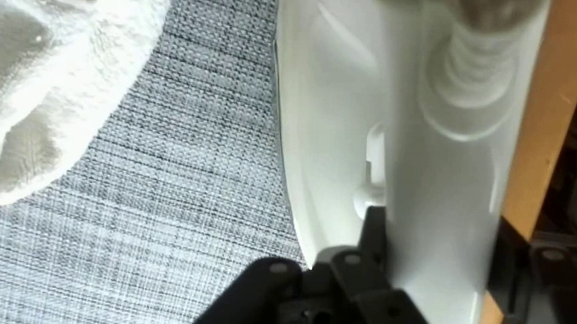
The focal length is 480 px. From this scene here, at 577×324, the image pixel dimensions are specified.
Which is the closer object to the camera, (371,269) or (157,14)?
(371,269)

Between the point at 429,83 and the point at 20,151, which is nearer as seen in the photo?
the point at 429,83

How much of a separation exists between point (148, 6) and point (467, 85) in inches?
6.25

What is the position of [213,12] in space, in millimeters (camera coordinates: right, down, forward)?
(-37, -75, 252)

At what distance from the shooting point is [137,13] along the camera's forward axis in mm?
229

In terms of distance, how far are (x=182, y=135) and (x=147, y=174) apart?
0.03 m

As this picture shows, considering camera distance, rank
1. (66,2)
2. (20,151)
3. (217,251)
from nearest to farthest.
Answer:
(66,2) < (20,151) < (217,251)

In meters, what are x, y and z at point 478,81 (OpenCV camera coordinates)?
(0.051, -0.022, 0.125)

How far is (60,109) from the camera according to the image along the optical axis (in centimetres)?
25.1

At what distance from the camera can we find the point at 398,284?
0.465ft

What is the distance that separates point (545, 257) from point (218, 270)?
224 millimetres

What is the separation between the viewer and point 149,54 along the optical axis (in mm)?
244

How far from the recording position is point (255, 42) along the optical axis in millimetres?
254

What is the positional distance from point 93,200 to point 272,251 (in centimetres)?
10.9

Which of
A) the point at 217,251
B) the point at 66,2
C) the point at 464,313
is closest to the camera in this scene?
the point at 464,313

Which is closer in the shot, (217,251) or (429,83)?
(429,83)

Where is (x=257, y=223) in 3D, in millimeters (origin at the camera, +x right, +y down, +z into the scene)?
(-18, 37, 293)

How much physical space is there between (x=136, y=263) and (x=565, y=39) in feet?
0.92

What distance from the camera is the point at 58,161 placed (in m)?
0.26

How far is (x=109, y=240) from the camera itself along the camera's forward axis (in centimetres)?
30.8

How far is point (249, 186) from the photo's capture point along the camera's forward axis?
285 mm

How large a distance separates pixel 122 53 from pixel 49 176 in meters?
0.08

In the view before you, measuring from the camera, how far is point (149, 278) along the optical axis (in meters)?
0.32
